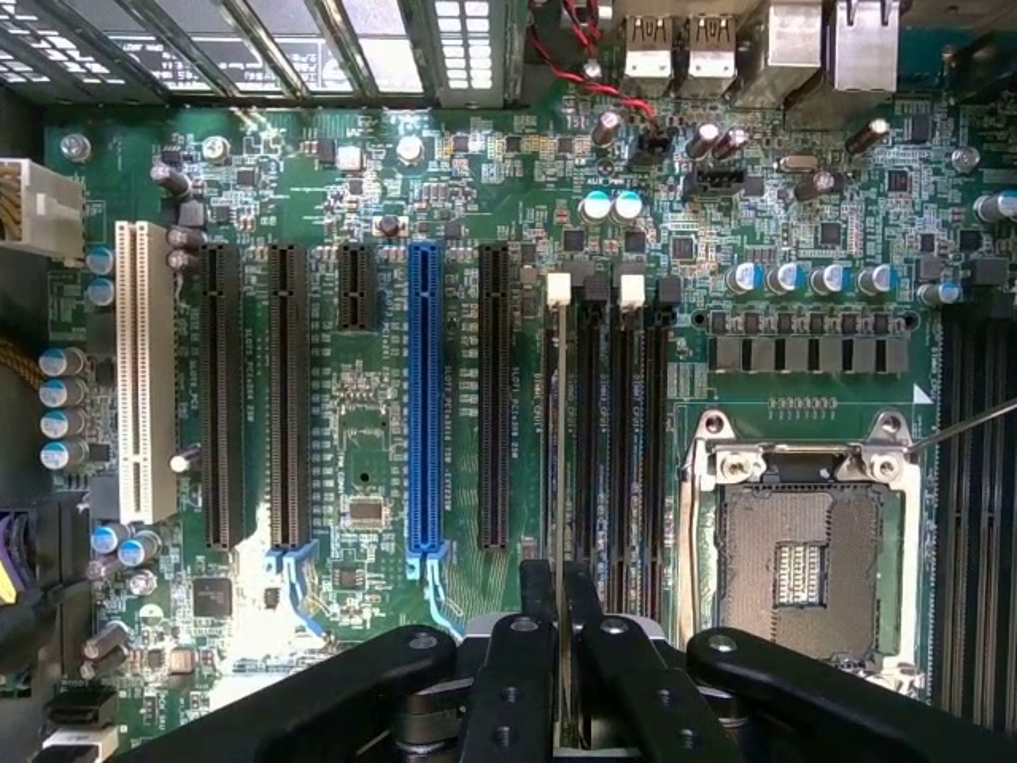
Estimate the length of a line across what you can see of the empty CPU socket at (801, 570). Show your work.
True span ≈ 5.0 cm
Edge pixels: (722, 567), (877, 573)
Span in the image = √((877 - 722)² + (573 - 567)²) = 155 px
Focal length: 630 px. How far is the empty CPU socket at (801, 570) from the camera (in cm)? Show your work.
Distance from the camera = focal length · true span / span in the image = 630 · 5.0 / 155 = 20.3 cm
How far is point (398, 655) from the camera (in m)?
0.096
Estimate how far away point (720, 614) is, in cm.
19.4
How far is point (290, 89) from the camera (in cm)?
18.1
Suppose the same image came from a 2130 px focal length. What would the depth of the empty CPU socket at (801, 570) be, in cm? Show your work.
Distance from the camera = focal length · true span / span in the image = 2130 · 5.0 / 155 = 68.7 cm
